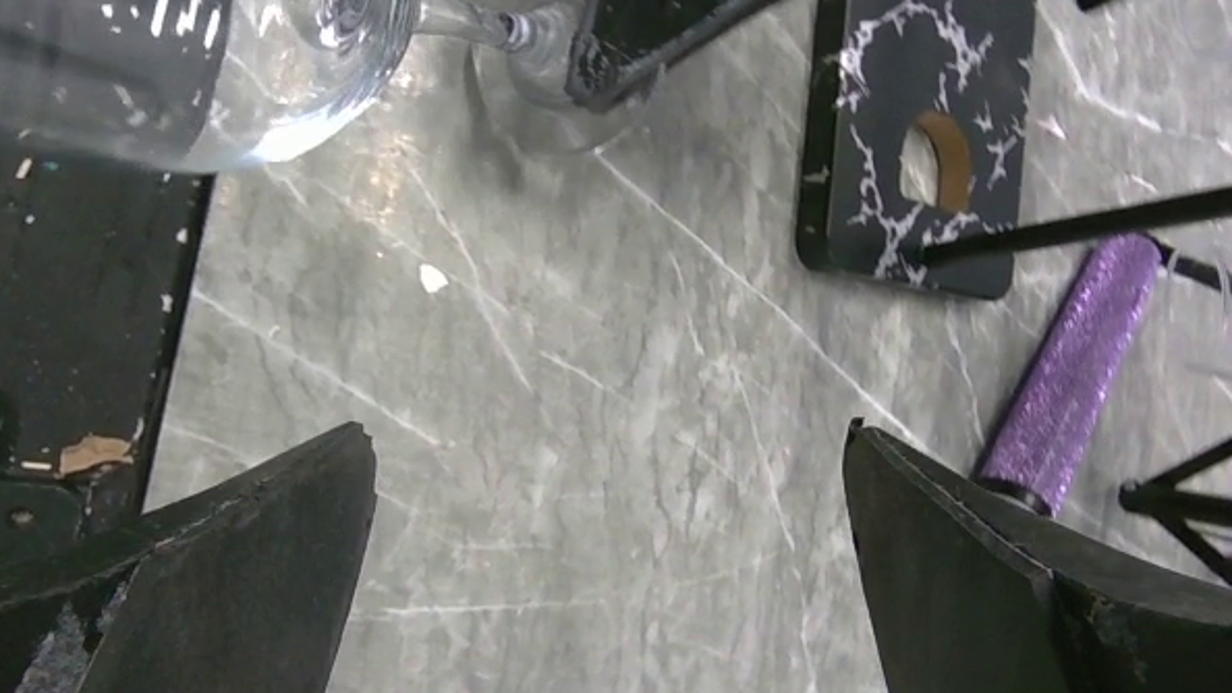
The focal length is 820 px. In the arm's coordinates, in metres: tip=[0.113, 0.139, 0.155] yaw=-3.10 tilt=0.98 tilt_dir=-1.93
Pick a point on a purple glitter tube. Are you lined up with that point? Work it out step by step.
Purple glitter tube: pixel (1027, 465)
Spot straight below the gripper: (399, 396)
Gap right in the picture ≈ 0.313 m
Gap up in the picture ≈ -0.044 m
Picture right, in the arm's axes = (cos(yaw), sin(yaw)) = (cos(-3.10), sin(-3.10)) = (-0.999, -0.042)
Picture up, in the arm's axes = (-sin(yaw), cos(yaw)) = (0.042, -0.999)
Move = gap right * picture right + gap up * picture up = 0.313 * (-0.999, -0.042) + (-0.044) * (0.042, -0.999) = (-0.315, 0.031) m
New position = tip + move = (0.113, 0.139) + (-0.315, 0.031) = (-0.202, 0.170) m
Distance to move = sqrt((-0.315)^2 + 0.031^2) = 0.317 m
Lined up (within 0.02 m)? 0.317 >= 0.02, so no
